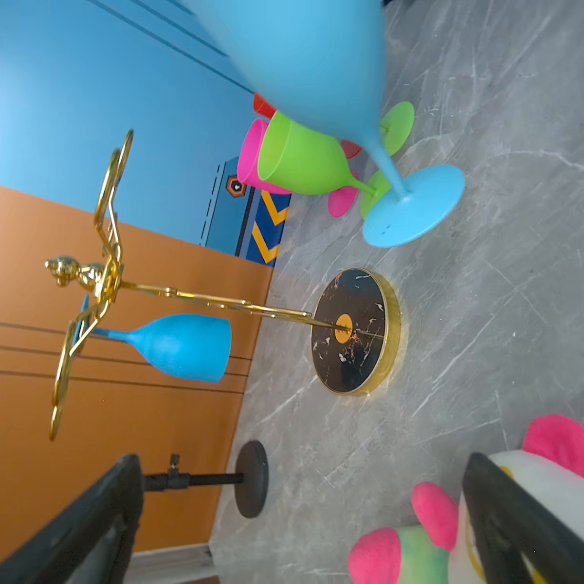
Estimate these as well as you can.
Operator: How far ahead along the tool axis is the plush toy seen at (428,552) from the TCP? In millimetres, please. Don't use digits.
Robot: sixty-six millimetres
Operator: Aligning with the plush toy seen at (428,552). Lateral correction? Vertical correction? In millimetres, please. Don't use digits.
Robot: ninety millimetres to the right, then one hundred seventy-five millimetres down
